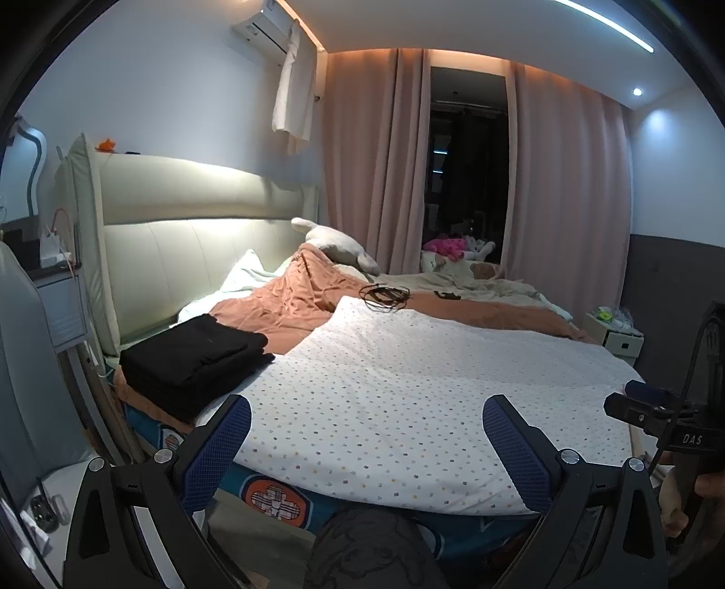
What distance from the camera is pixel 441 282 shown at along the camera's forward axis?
1650 millimetres

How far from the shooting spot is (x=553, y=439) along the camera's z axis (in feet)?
1.482

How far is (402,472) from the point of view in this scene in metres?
0.421

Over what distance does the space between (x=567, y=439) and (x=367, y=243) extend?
185.6 centimetres

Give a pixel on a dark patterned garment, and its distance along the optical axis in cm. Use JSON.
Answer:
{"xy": [372, 547], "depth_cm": 28.6}

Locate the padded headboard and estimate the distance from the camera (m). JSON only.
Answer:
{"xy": [190, 236], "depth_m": 0.961}

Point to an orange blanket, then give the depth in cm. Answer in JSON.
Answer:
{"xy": [295, 303], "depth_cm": 123.9}

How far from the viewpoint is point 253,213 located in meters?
1.430

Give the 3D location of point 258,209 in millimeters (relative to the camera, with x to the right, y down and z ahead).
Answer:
(-615, -604, 1454)

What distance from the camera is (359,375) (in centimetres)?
72.6

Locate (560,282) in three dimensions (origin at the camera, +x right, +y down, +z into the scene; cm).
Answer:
(147.5, -24.4, 173.4)

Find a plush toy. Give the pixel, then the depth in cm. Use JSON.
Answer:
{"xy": [335, 239], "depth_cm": 146.2}

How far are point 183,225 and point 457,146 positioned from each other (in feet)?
7.299

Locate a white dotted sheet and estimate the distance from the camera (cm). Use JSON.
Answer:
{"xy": [408, 389], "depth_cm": 67.3}

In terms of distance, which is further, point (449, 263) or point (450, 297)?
point (449, 263)

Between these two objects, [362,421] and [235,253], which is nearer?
[362,421]

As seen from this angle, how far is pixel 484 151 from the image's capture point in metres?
2.040

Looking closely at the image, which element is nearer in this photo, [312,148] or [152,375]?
[152,375]

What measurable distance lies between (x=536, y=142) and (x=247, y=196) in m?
2.021

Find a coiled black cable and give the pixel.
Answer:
(385, 295)

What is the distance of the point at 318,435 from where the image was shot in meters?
0.494

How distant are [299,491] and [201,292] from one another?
91.6 cm

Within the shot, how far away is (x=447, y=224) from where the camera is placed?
90.84 inches
